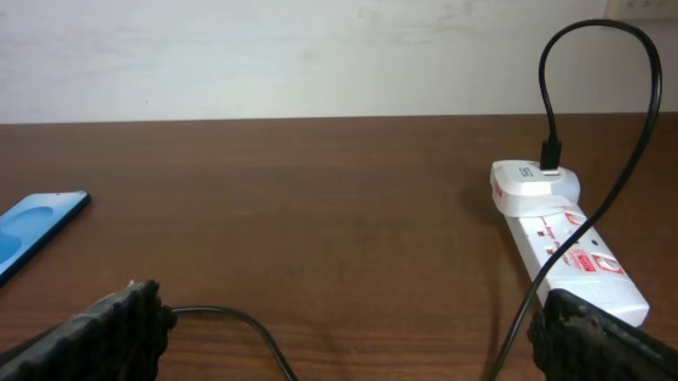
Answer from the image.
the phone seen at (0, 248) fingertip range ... 43cm
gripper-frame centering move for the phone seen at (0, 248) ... 33cm to the left / 16cm down
